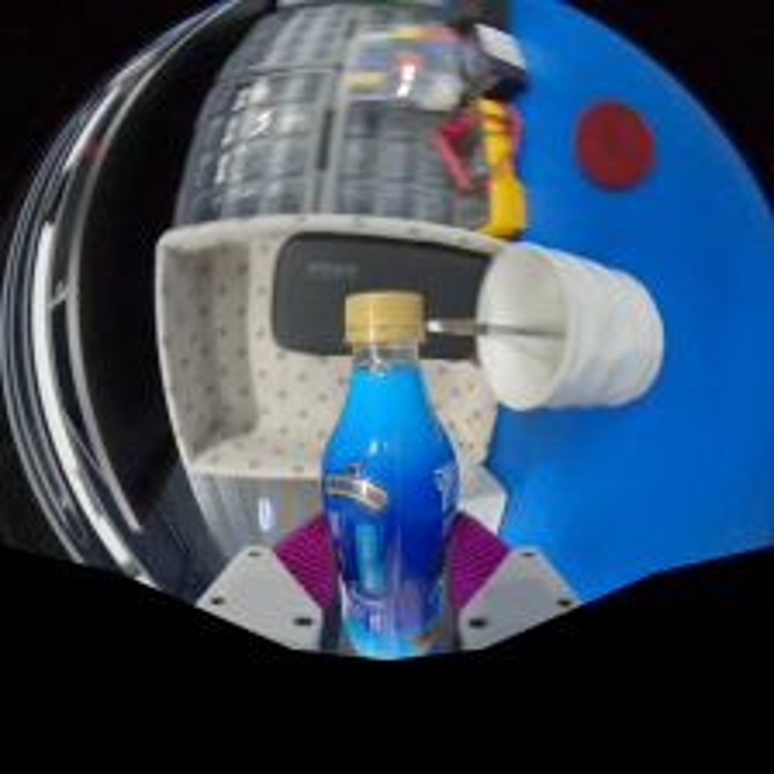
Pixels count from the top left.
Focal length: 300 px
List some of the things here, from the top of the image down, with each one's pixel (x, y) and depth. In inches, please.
- yellow multimeter: [506, 219]; 9.2 in
- black case: [316, 274]; 9.2 in
- white cup: [609, 347]; 4.2 in
- beige polka dot bin: [240, 402]; 13.3 in

